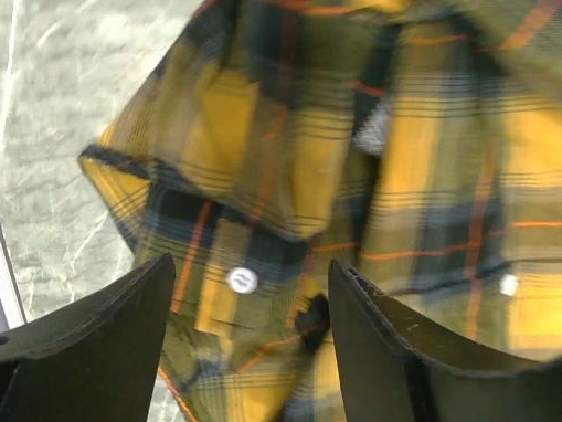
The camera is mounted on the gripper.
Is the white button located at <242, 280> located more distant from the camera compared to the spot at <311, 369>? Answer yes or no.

No

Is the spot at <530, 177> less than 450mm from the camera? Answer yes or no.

Yes

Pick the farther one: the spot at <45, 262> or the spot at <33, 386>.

The spot at <45, 262>

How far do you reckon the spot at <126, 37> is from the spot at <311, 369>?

200mm

